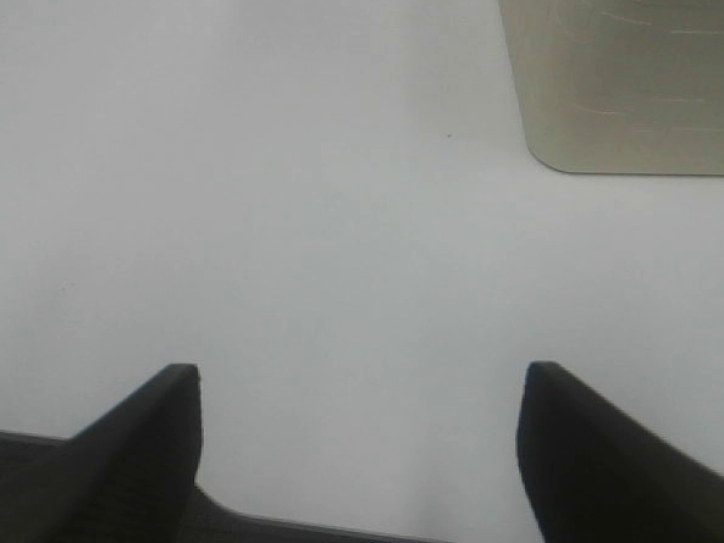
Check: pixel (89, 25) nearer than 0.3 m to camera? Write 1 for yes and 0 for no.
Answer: 0
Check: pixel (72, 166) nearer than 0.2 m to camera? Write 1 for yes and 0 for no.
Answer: 0
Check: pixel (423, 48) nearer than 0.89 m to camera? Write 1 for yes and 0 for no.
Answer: 1
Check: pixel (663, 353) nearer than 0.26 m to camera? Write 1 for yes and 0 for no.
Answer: 0
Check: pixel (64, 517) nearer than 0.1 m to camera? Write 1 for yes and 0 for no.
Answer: 1
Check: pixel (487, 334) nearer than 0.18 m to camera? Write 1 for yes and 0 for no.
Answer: 0
